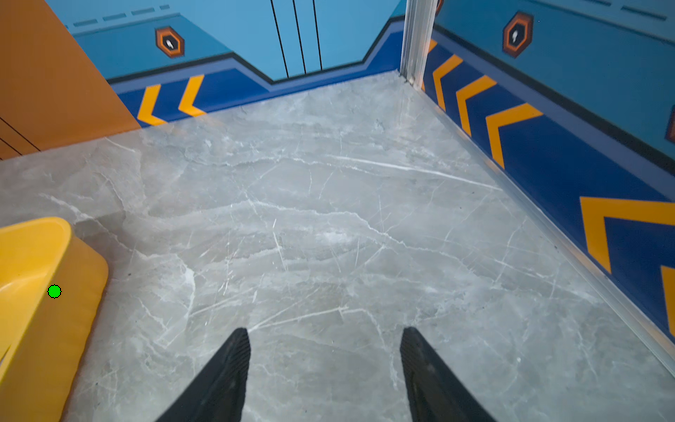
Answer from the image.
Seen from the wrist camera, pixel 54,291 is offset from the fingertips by 0.23 m left.
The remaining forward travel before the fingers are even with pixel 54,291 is 0.09 m.
